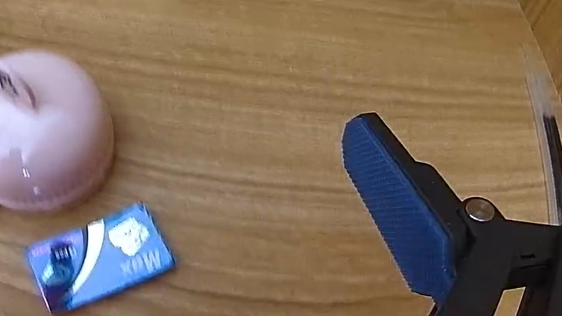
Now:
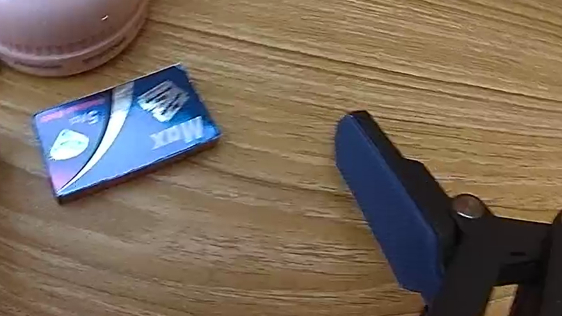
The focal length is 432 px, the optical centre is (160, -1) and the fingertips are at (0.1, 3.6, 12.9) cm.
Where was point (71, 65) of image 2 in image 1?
[52, 209]
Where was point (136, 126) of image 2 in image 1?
[108, 259]
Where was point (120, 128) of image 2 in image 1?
[95, 261]
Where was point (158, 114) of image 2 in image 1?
[125, 249]
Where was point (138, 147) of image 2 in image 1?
[110, 275]
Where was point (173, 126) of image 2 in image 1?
[137, 258]
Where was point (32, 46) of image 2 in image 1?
[19, 198]
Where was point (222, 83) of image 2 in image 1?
[180, 214]
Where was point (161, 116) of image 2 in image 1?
[127, 250]
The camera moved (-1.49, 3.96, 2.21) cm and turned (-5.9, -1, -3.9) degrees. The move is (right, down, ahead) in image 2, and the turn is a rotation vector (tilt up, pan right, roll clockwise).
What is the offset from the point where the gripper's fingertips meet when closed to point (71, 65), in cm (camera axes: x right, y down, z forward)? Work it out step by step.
In image 1: (52, 209)
Lens distortion: too large to triangulate
Estimated depth ≈ 12.9 cm
Right of the camera = (x - centre x) · depth / focal length = (71 - 160) · 12.9 / 432 = -2.7 cm
Down from the camera = (y - centre y) · depth / focal length = (65 - (-1)) · 12.9 / 432 = 2.0 cm
From the fingertips = (right, down, depth) - fingertips = (-2.7, 2.0, 12.9) - (0.1, 3.6, 12.9) = (-2.8, -1.6, 0.0) cm
If I closed now, would that point be between the fingertips? maybe
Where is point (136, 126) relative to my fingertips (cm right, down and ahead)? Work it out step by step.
In image 1: (108, 259)
Lens distortion: too large to triangulate
Estimated depth ≈ 11.8 cm
Right of the camera = (x - centre x) · depth / focal length = (136 - 160) · 11.8 / 432 = -0.7 cm
Down from the camera = (y - centre y) · depth / focal length = (126 - (-1)) · 11.8 / 432 = 3.5 cm
From the fingertips = (right, down, depth) - fingertips = (-0.7, 3.5, 11.8) - (0.1, 3.6, 12.9) = (-0.8, -0.1, -1.1) cm
If I closed now, would that point be between the fingertips? yes
